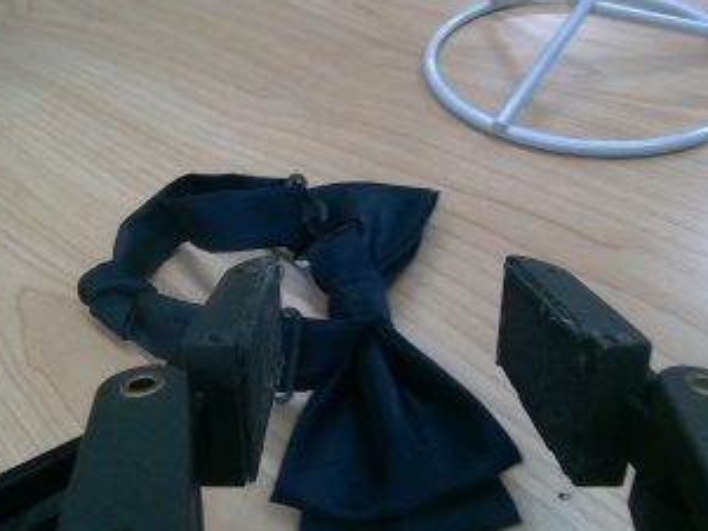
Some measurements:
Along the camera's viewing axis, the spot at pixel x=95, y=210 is 19.3 cm out.
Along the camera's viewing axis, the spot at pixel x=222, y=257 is 17.0 cm out.
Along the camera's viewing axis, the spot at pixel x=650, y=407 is 6.9 cm out.
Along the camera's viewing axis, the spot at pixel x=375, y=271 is 14.0 cm out.
